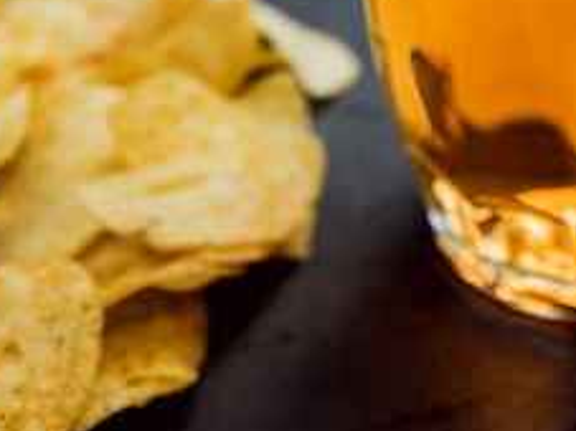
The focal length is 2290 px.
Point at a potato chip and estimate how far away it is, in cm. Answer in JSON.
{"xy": [201, 171], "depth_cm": 43.4}
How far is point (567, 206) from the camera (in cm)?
41.6
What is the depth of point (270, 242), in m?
0.426
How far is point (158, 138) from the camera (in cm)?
44.4
